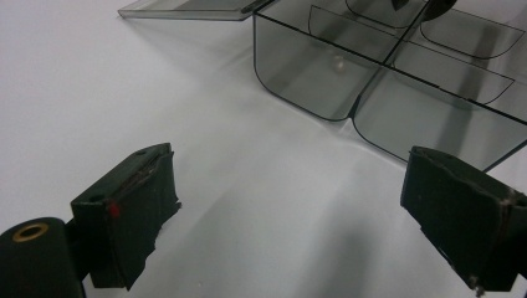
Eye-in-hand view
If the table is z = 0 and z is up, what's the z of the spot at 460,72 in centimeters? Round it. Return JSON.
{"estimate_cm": 0}
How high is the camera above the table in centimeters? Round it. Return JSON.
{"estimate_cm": 11}
